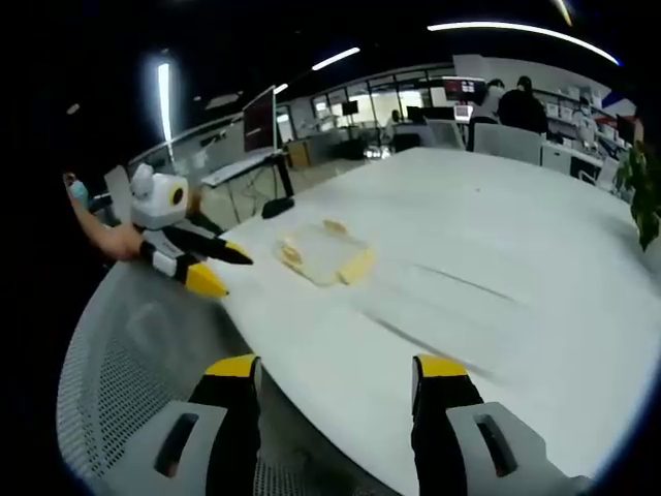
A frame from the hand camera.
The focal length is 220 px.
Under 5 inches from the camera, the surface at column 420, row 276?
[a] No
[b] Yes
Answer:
a
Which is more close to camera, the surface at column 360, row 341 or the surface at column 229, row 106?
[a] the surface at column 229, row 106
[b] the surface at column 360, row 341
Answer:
b
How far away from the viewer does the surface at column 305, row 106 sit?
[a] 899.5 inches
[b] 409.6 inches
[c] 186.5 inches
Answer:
c
